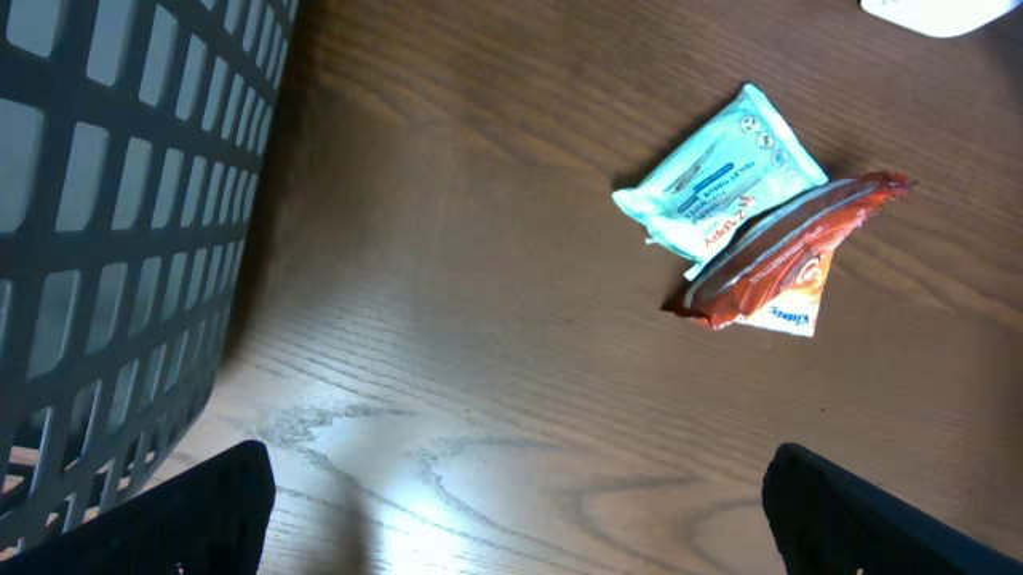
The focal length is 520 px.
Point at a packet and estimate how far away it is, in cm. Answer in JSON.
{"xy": [740, 166], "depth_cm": 33.8}
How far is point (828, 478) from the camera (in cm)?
7.7
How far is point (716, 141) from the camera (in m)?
0.34
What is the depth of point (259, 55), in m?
0.24
